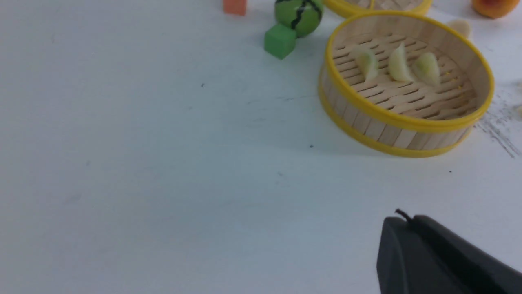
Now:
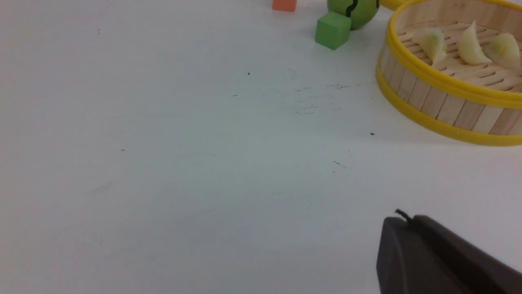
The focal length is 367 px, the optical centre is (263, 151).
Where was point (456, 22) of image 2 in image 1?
[390, 34]
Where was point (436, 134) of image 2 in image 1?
[364, 147]
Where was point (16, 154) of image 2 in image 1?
out of view
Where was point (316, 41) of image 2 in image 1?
[265, 49]
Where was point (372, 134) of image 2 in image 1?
[311, 146]
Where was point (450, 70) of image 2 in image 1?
[380, 87]
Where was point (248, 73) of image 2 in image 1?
[202, 85]
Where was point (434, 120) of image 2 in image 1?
[363, 135]
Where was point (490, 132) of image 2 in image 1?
[407, 147]
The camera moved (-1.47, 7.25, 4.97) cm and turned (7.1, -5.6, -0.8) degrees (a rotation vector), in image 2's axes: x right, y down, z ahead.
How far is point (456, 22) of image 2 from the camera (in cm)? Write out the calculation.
Match in image 1: (390, 34)
Lens distortion: small
Corrected for the turn = (390, 34) rotated by (-7.1, 5.6, 0.8) degrees = (428, 81)
Disparity in y = 81 - 22 = 59 px
Pixels from centre = 81 - 151 = -70 px
Depth = (focal length * move down - pixels from centre * move ahead) / disparity = (367 * 7.25 - (-70) * 4.97) / 59 = (2660.75 - (-347.9)) / 59 = 3008.65 / 59 = 51.0 cm
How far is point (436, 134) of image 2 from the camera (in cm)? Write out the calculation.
Match in image 1: (364, 147)
Lens distortion: small
Corrected for the turn = (364, 147) rotated by (-7.1, 5.6, 0.8) degrees = (404, 195)
Disparity in y = 195 - 134 = 61 px
Pixels from centre = 195 - 151 = 44 px
Depth = (focal length * move down - pixels from centre * move ahead) / disparity = (367 * 7.25 - 44 * 4.97) / 61 = (2660.75 - 218.68) / 61 = 2442.07 / 61 = 40.0 cm
